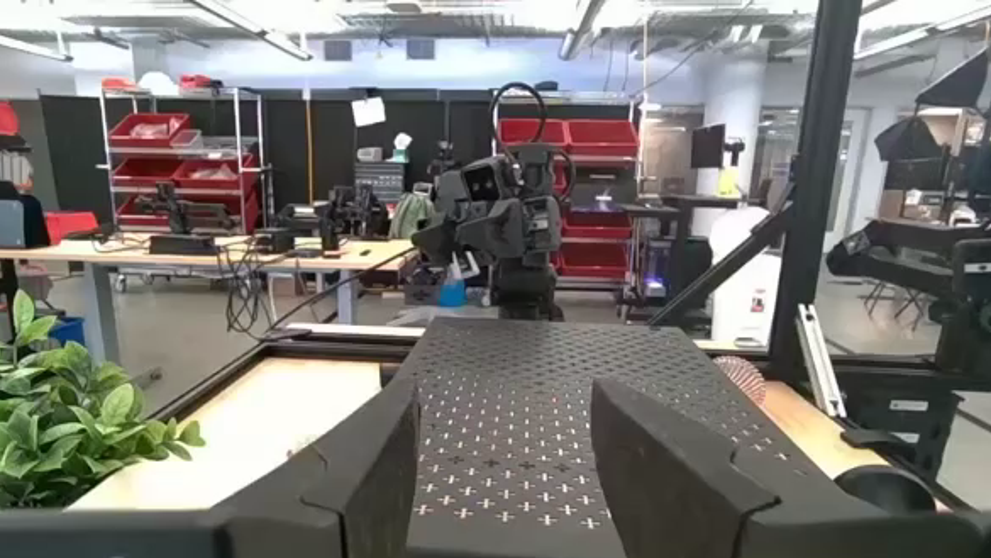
Q: does the gripper need to shift left to line up with the potted plant at x=22, y=407
(Y/N)
A: Y
Q: Please estimate how far the potted plant at x=22, y=407 lies ahead of the gripper tips along its pointing axis. Use centimeters. Reply in plain English.
A: It's 17.2cm.
